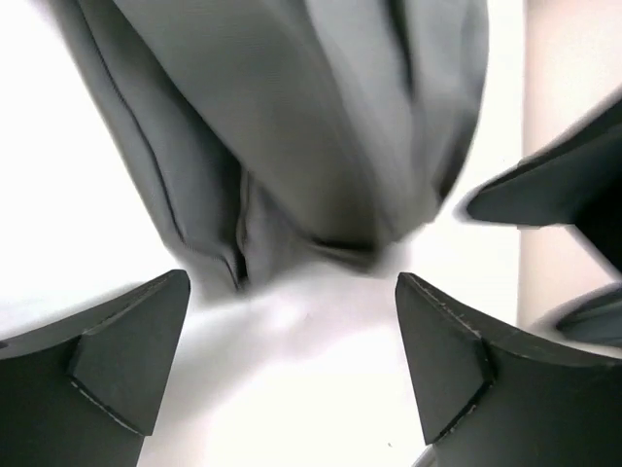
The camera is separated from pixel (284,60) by 0.153 meters.
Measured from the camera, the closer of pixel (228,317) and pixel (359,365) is pixel (228,317).
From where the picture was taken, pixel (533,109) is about 0.684 meters away.
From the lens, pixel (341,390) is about 0.273 meters away.
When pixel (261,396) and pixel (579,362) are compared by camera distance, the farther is pixel (261,396).
